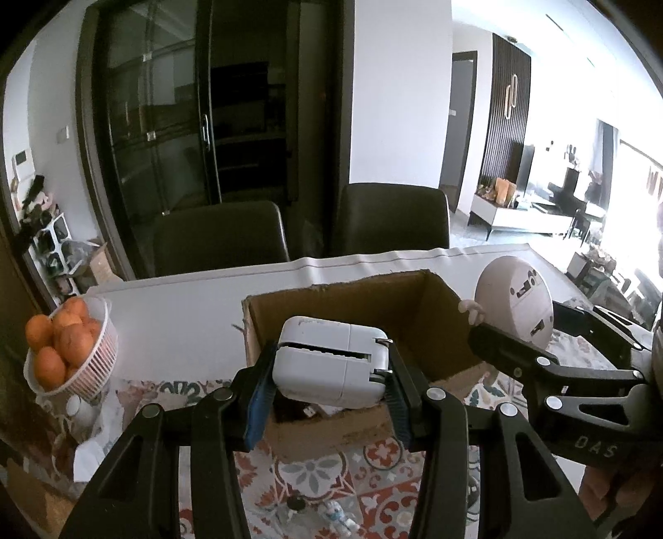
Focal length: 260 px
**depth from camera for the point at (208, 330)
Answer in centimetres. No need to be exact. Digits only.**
41

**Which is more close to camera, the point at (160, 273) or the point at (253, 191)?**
point at (160, 273)

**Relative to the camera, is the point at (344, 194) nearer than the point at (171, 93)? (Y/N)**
Y

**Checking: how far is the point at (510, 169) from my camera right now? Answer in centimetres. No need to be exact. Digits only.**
219

